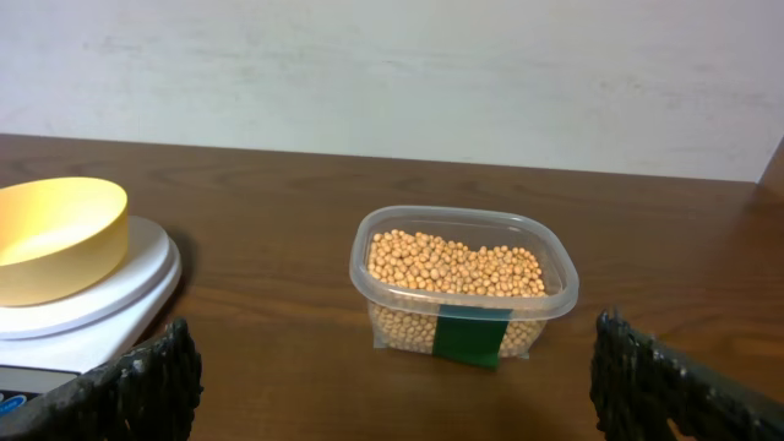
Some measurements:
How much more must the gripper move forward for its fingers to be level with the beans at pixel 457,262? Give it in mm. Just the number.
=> 189
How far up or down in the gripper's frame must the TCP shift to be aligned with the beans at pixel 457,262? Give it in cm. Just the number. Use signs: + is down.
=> +8.4
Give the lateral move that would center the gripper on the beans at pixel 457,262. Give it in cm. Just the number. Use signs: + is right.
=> +5.1
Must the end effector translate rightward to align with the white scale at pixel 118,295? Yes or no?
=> no
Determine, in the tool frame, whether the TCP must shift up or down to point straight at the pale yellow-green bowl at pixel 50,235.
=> down
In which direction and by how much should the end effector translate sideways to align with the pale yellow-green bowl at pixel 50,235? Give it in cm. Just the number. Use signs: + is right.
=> -28.1
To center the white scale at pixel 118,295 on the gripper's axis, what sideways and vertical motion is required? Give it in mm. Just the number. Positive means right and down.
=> [-199, +100]
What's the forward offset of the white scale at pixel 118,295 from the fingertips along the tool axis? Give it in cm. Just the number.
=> 16.5
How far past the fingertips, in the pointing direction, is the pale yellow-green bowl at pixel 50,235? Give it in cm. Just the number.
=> 21.6
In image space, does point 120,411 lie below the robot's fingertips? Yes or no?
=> yes
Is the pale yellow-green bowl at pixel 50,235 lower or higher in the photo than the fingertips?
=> higher
